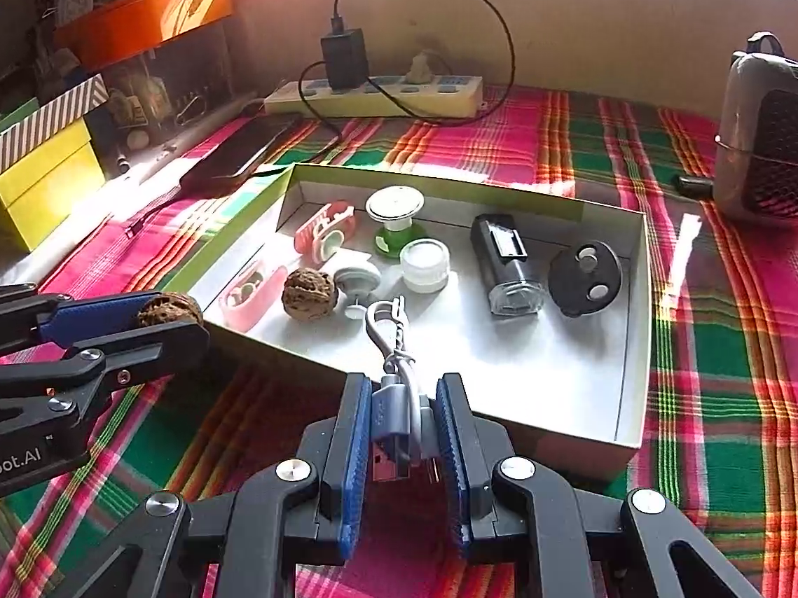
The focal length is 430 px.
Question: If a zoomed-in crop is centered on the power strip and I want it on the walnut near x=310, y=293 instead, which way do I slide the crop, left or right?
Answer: left

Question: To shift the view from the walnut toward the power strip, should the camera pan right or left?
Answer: right

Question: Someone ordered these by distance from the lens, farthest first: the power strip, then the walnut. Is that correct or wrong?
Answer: correct

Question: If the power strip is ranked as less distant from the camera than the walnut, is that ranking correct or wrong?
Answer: wrong

